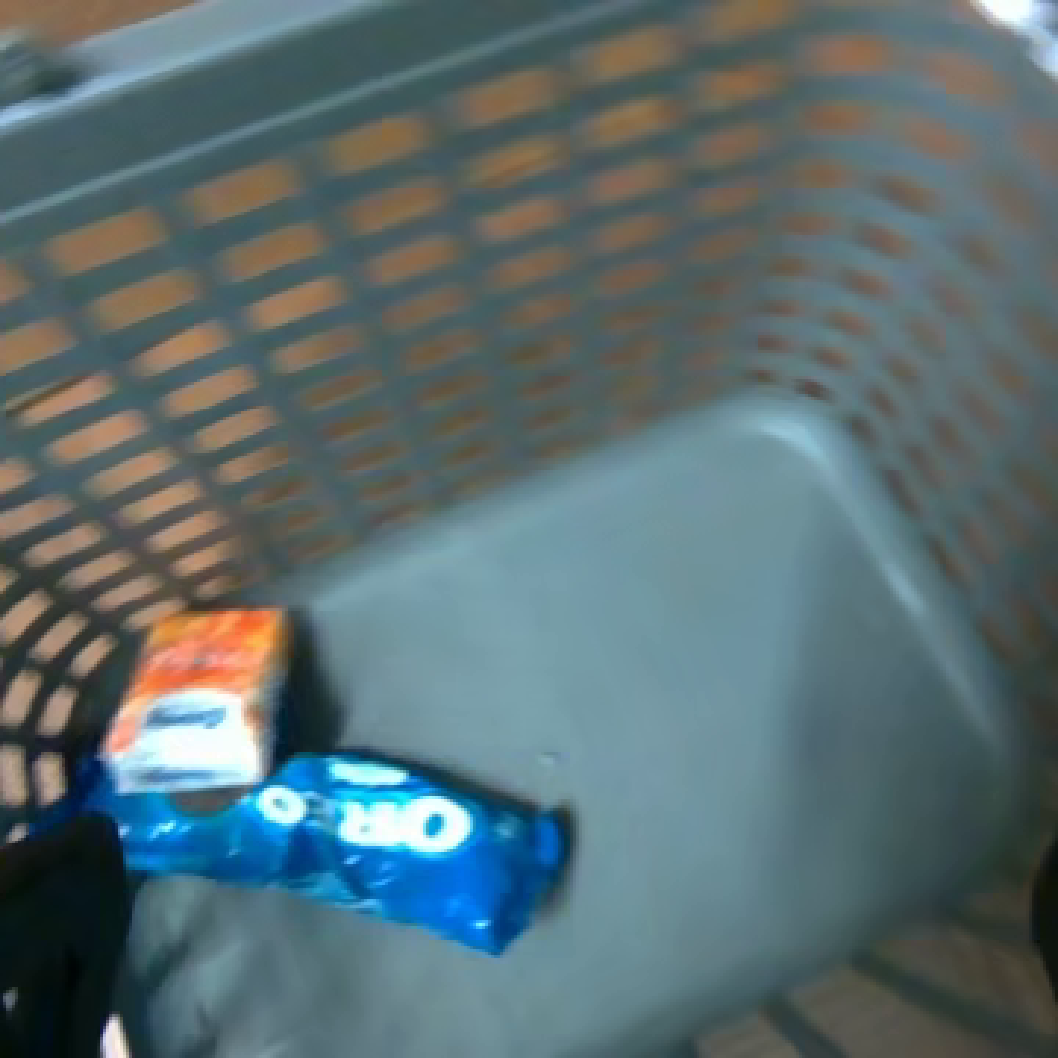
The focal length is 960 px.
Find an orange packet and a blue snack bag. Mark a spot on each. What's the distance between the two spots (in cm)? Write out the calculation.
Orange packet: pixel (195, 721), depth ≈ 34.6 cm
Blue snack bag: pixel (351, 833), depth ≈ 36.2 cm
Gap in the image plane ≈ 7.0 cm
Depth gap = 36.2 - 34.6 = 1.6 cm
Distance = √(gap in the image plane² + depth gap²) = √(7.0² + 1.6²) = 7.2 cm
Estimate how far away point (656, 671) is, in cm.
41.2
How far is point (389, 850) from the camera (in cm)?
35.9
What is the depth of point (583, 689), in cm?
40.9
